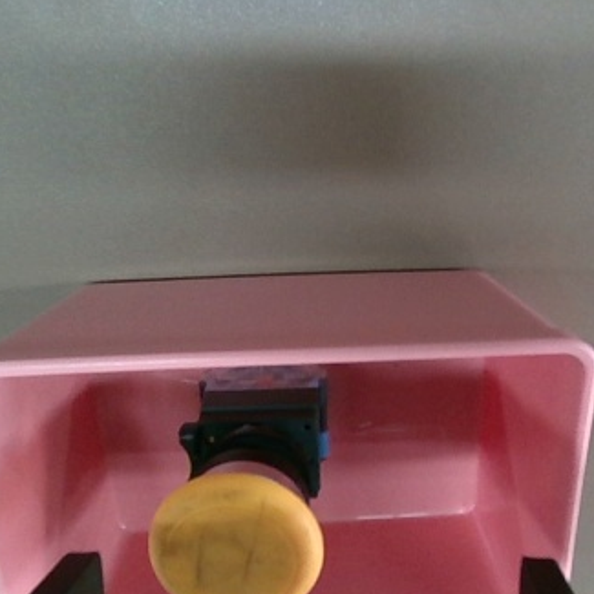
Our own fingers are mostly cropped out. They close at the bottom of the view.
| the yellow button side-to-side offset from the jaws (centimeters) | left: 1.7 |
